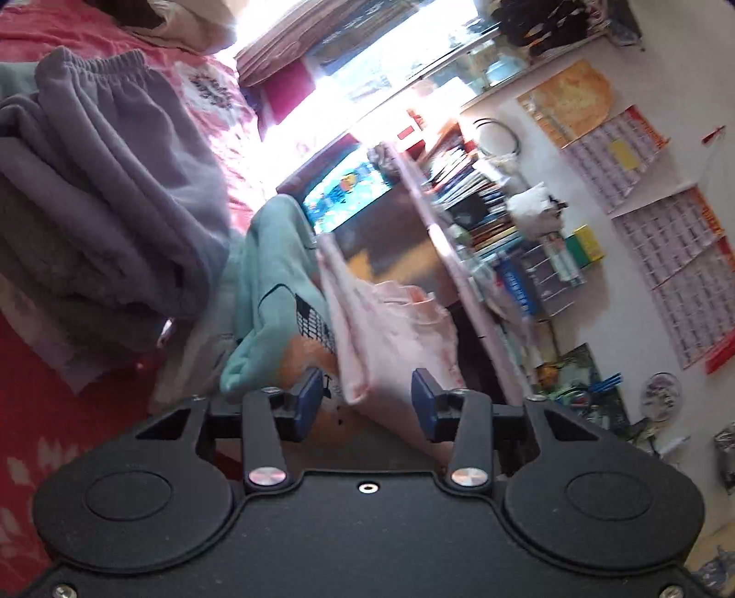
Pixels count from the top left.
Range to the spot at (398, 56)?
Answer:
About 1275 mm
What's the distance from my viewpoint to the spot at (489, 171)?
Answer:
About 1222 mm
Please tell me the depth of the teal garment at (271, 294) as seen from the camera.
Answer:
About 168 mm
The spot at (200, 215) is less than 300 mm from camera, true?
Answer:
Yes
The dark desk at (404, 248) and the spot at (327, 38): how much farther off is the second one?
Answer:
About 500 mm
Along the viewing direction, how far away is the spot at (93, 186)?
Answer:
About 119 mm
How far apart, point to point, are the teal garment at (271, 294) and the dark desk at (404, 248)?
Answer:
About 789 mm
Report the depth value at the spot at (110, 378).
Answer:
About 195 mm
